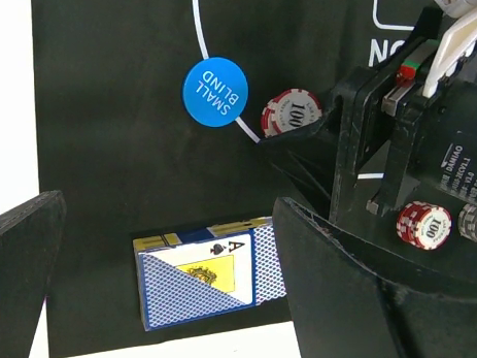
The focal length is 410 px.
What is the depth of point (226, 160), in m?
0.314
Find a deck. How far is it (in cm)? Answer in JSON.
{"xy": [208, 272], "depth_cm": 30.4}
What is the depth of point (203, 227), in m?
0.318
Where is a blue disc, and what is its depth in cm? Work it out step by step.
Position in the image: (215, 92)
Opposite edges: (199, 123), (230, 61)
Size in pixels = sqrt((230 - 199)^2 + (123 - 61)^2) = 69 px
Actual size ≈ 5.0 cm
Distance from the camera = focal length * actual size / size in pixels = 410 * 5.0 / 69 = 29.7 cm
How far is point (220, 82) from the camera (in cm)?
29.5
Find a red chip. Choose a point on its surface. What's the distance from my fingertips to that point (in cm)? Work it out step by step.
Where the fingertips would meet: pixel (166, 205), depth ≈ 14.9 cm
Red chip: pixel (291, 112), depth ≈ 30.8 cm
Forward = object depth - fingertip depth = 30.8 - 14.9 = 15.9 cm
Right of the fingertips ≈ 8.9 cm
Down from the fingertips ≈ -5.1 cm
Distance = sqrt(forward^2 + right^2 + down^2) = sqrt(15.9^2 + 8.9^2 + (-5.1)^2) = 18.9 cm
